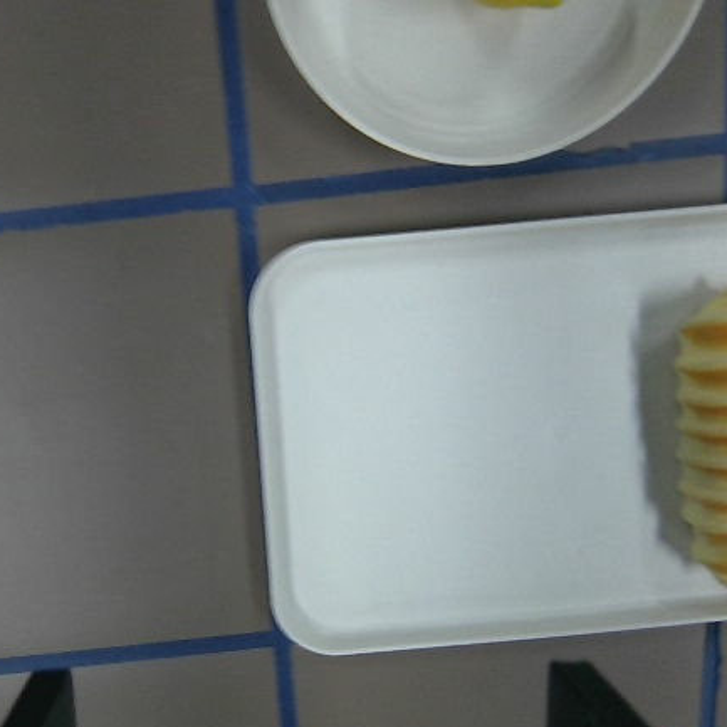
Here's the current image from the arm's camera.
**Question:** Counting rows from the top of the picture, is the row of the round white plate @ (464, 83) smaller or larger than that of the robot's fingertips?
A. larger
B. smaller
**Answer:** B

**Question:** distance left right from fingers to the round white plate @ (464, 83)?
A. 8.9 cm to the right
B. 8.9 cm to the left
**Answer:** A

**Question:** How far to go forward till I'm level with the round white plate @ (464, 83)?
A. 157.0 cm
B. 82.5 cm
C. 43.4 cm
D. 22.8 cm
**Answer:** D

